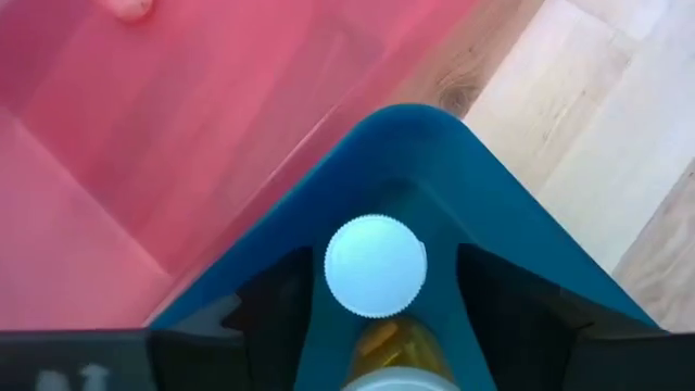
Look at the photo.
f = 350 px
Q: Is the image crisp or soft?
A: Somewhat soft and blurry
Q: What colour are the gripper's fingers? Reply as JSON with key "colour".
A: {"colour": "black"}
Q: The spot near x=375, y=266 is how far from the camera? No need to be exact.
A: 87 millimetres
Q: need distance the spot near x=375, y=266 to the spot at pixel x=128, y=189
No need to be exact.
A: 128 millimetres
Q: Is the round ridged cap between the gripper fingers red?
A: No, it's white
